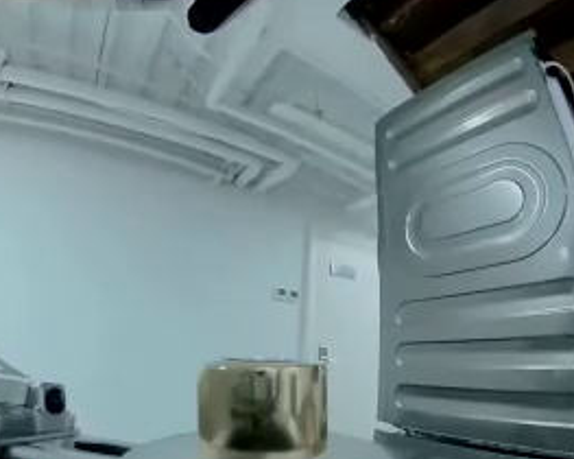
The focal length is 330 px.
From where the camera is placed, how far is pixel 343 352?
96.90 inches

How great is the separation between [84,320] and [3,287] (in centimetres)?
47.7

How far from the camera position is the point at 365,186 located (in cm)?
245.8

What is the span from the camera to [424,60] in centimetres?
136.2

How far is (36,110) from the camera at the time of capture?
1.581 metres

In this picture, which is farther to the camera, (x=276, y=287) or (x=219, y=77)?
(x=276, y=287)

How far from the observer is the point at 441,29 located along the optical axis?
4.209 feet

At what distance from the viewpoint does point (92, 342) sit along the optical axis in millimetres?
1555

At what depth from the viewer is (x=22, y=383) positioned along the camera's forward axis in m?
0.146

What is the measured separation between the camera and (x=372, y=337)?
2.664 metres

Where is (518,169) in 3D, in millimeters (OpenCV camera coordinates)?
(419, -126, 553)

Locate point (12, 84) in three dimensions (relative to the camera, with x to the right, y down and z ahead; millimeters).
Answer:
(-1358, -817, 1379)

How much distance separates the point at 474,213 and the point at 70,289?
1.853m

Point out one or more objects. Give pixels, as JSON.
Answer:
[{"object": "gold cap", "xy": [262, 407]}]

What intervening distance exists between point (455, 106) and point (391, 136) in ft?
0.596

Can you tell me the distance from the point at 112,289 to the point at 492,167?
1.820m

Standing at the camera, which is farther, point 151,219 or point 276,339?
point 276,339

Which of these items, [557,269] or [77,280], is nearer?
[557,269]
